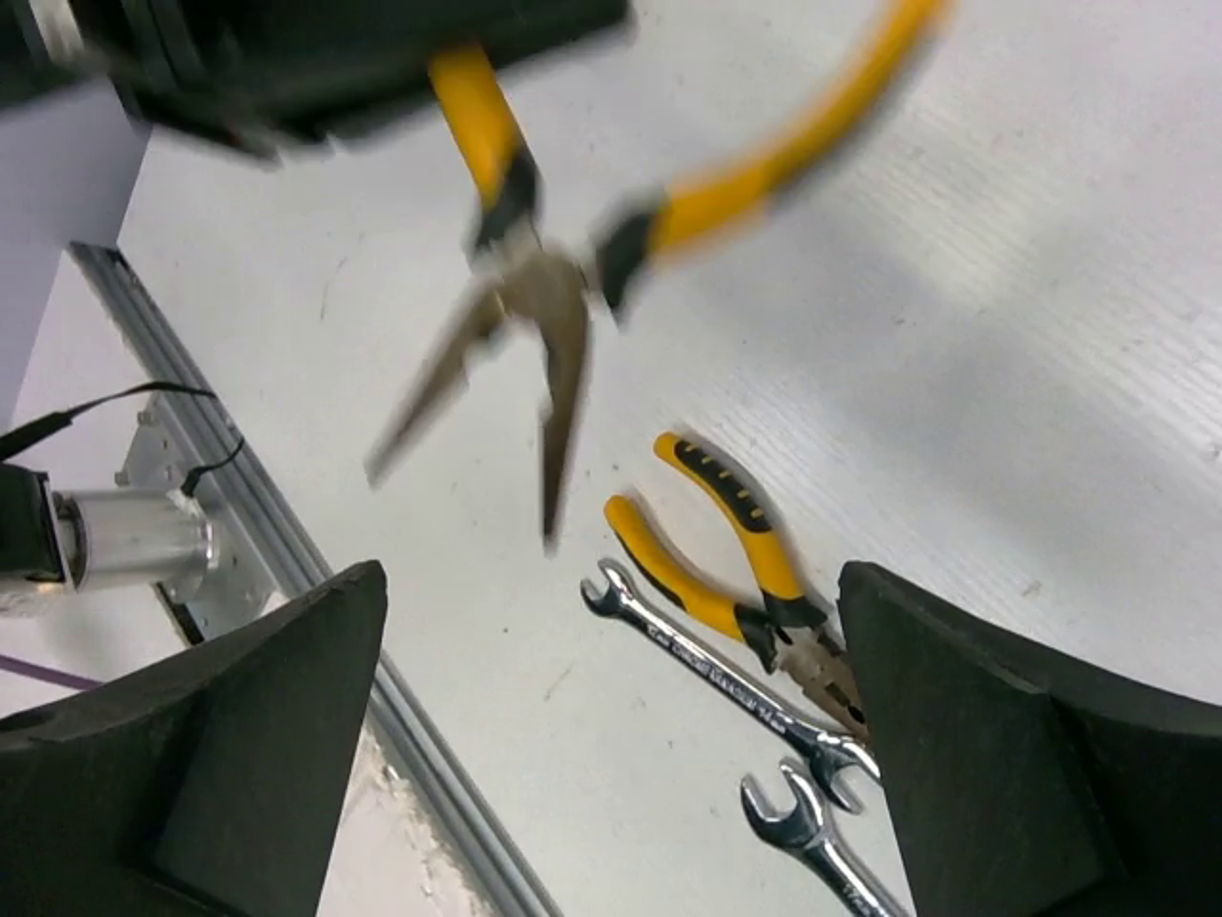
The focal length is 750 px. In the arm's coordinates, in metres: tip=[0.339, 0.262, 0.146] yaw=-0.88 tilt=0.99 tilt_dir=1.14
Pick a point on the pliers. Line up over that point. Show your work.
Pliers: pixel (541, 285)
Spot straight below the gripper: (845, 528)
Gap right in the image ~ -0.017 m
Gap up in the image ~ 0.061 m
Image right, in the arm's axes = (cos(yaw), sin(yaw)) = (cos(-0.88), sin(-0.88)) = (0.637, -0.771)
Image up, in the arm's axes = (-sin(yaw), cos(yaw)) = (0.771, 0.637)
Move = gap right * image right + gap up * image up = -0.017 * (0.637, -0.771) + 0.061 * (0.771, 0.637) = (0.036, 0.052) m
New position = tip + move = (0.339, 0.262) + (0.036, 0.052) = (0.375, 0.314) m
Length of the move = sqrt(0.036**2 + 0.052**2) = 0.063 m
Lined up to begin with (within 0.02 m)? 0.063 >= 0.02, so no
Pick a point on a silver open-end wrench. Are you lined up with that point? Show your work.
Silver open-end wrench: pixel (825, 749)
Spot straight below the gripper: (845, 528)
Gap right in the image ~ -0.007 m
Gap up in the image ~ -0.084 m
Image right, in the arm's axes = (cos(yaw), sin(yaw)) = (cos(-0.88), sin(-0.88)) = (0.637, -0.771)
Image up, in the arm's axes = (-sin(yaw), cos(yaw)) = (0.771, 0.637)
Move = gap right * image right + gap up * image up = -0.007 * (0.637, -0.771) + (-0.084) * (0.771, 0.637) = (-0.069, -0.048) m
New position = tip + move = (0.339, 0.262) + (-0.069, -0.048) = (0.270, 0.214) m
Length of the move = sqrt((-0.069)**2 + (-0.048)**2) = 0.084 m
Lined up (within 0.02 m)? 0.084 >= 0.02, so no
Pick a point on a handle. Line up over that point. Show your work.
Handle: pixel (478, 113)
Spot straight below the gripper: (845, 528)
Gap right in the image ~ -0.026 m
Gap up in the image ~ 0.097 m
Image right, in the arm's axes = (cos(yaw), sin(yaw)) = (cos(-0.88), sin(-0.88)) = (0.637, -0.771)
Image up, in the arm's axes = (-sin(yaw), cos(yaw)) = (0.771, 0.637)
Move = gap right * image right + gap up * image up = -0.026 * (0.637, -0.771) + 0.097 * (0.771, 0.637) = (0.058, 0.082) m
New position = tip + move = (0.339, 0.262) + (0.058, 0.082) = (0.397, 0.344) m
Length of the move = sqrt(0.058**2 + 0.082**2) = 0.100 m
Lined up to begin with (within 0.02 m)? 0.100 >= 0.02, so no
